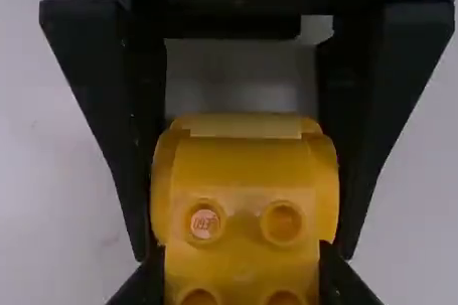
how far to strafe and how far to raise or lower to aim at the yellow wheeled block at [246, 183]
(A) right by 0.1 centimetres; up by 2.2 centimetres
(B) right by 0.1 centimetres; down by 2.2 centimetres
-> A
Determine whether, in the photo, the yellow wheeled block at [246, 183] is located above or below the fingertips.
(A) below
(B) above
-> B
